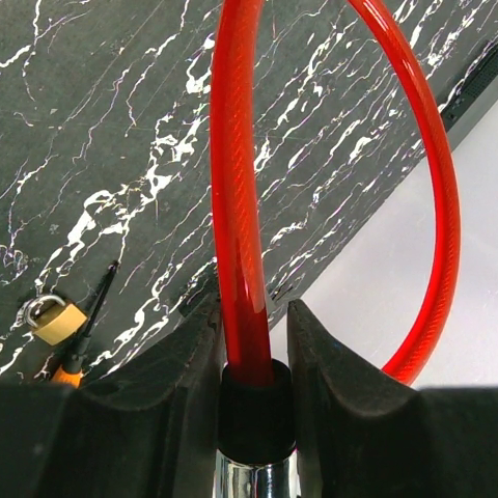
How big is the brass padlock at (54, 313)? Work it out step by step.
True span: about 3.5 cm
Edges: (34, 334), (66, 303)
Span in the image = sqrt((66 - 34)^2 + (334 - 303)^2) = 45 px
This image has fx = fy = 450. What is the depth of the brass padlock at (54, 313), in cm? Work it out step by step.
Distance = focal length * true span / span in the image = 450 * 3.5 / 45 = 35.0 cm
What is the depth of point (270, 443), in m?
0.116
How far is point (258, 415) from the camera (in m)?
0.116
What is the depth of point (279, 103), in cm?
40.0
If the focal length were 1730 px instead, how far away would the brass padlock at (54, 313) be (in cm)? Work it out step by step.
Distance = focal length * true span / span in the image = 1730 * 3.5 / 45 = 134.6 cm
